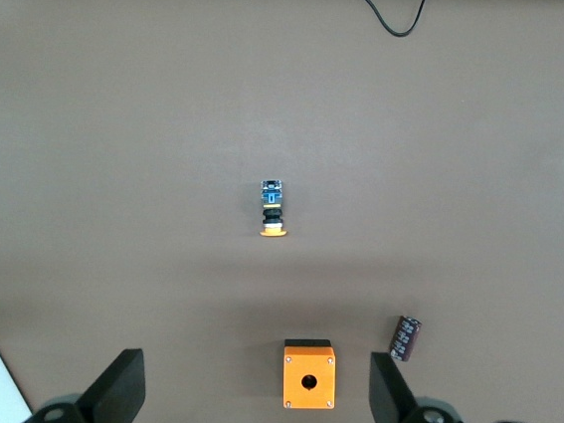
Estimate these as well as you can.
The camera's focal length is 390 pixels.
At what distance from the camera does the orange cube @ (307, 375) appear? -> 54.4 cm.
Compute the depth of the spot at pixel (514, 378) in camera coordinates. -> 59.0 cm.
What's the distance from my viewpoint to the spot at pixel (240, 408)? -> 60.0 cm.
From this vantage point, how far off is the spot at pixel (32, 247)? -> 59.5 cm.
